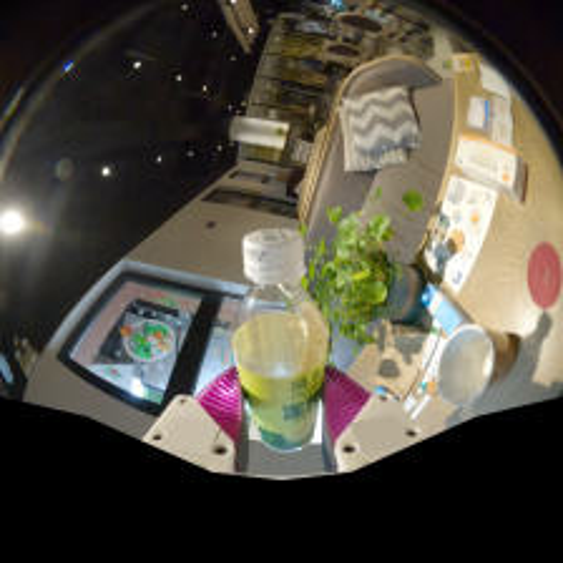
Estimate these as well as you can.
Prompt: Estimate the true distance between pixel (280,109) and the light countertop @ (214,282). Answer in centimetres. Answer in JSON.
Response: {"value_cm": 525.5}

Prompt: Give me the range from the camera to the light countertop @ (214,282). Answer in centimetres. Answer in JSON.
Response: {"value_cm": 180.3}

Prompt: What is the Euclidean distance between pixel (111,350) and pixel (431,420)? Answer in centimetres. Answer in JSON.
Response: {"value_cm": 163.2}

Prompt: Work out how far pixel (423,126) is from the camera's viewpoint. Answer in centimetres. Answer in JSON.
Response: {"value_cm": 63.8}

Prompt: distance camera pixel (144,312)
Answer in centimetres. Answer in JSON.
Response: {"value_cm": 142.2}

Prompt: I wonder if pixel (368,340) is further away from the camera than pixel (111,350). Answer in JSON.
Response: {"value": false}

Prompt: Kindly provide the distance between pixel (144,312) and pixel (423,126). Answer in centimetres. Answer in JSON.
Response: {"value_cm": 209.8}

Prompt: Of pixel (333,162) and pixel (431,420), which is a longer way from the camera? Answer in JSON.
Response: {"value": "pixel (333,162)"}

